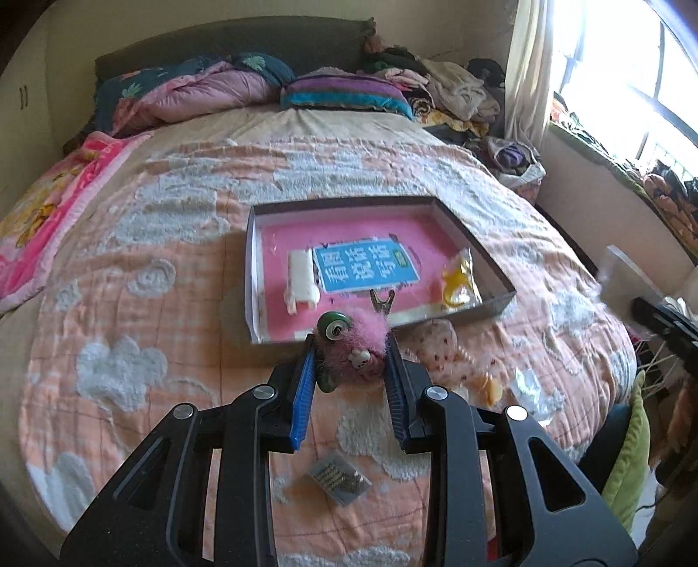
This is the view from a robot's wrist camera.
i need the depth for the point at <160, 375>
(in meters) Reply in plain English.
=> The range from the camera to the point at <160, 375> is 0.20 m.
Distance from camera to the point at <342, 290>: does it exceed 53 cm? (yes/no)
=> no
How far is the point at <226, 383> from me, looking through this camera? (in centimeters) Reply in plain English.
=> Along the camera's viewing axis, the point at <226, 383> is 21 cm out.
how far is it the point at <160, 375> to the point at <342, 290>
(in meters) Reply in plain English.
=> The point at <160, 375> and the point at <342, 290> are 0.22 m apart.
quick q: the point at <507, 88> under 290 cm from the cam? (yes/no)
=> yes
